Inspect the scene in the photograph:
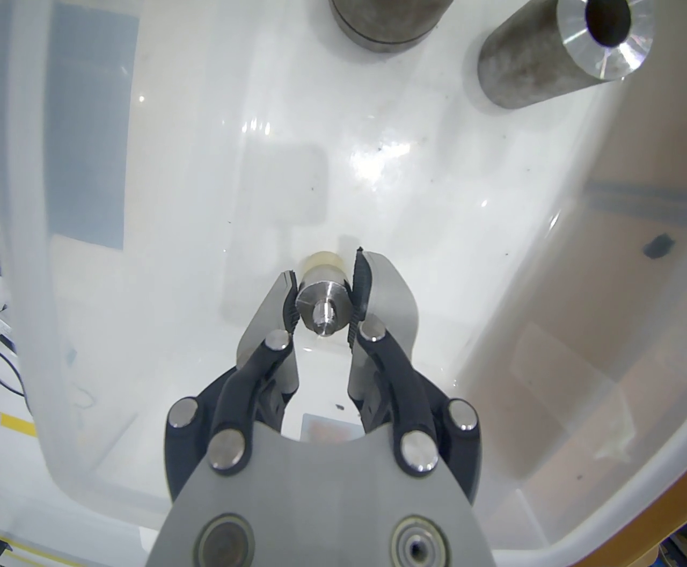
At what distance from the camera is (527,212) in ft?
0.45

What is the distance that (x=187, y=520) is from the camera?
4.5cm

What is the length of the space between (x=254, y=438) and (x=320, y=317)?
5.0 centimetres

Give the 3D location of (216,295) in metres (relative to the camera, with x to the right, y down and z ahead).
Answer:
(-0.074, 0.013, 0.154)

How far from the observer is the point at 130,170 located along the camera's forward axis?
0.13 m

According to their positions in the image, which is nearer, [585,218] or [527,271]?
[585,218]

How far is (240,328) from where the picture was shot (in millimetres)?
164

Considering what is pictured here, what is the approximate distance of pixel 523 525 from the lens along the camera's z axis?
107 millimetres

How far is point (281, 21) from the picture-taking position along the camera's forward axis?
0.10 meters

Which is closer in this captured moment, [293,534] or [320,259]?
[293,534]

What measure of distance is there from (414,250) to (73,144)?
188 mm

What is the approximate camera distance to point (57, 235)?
13.8 cm

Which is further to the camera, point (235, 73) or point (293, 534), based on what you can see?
point (235, 73)

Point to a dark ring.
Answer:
(387, 20)

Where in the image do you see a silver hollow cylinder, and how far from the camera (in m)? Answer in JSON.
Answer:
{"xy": [557, 53], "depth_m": 0.071}

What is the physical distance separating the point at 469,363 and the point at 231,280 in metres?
0.17

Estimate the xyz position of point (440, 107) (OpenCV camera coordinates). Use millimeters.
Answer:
(49, -79, 118)

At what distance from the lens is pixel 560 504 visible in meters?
0.10

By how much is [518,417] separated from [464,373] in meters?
0.05
